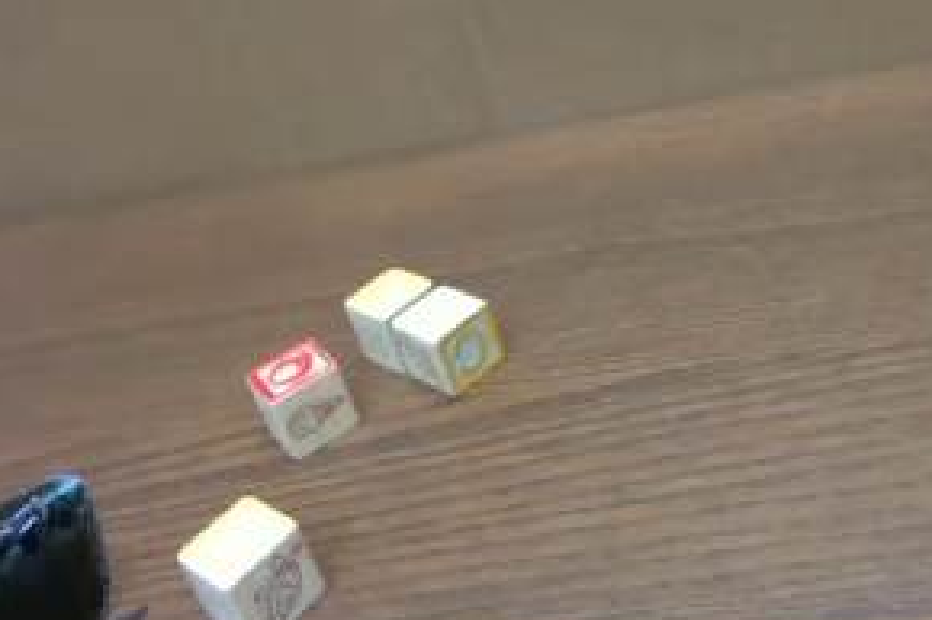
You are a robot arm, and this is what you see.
**Question:** Please tell me the depth of the pale block at pixel x=249, y=566 as seen from the camera. Tell me briefly.
**Answer:** About 12.7 inches.

**Question:** What's the pale block at pixel x=249, y=566's width? Tell me briefly.
**Answer:** Somewhere near 1.4 inches.

